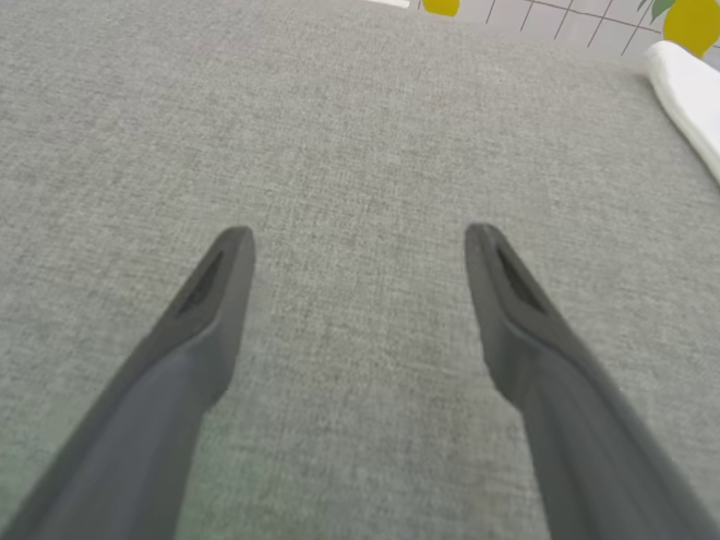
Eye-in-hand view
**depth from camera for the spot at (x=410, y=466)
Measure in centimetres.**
10.6 centimetres

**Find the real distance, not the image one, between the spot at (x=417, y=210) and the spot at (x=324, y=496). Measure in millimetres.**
81 millimetres

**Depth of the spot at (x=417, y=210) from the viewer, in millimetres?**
152 millimetres

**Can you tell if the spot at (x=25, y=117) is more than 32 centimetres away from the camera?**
no

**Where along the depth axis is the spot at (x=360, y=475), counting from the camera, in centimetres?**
10.4 centimetres

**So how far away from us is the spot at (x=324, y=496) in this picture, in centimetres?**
10.0 centimetres

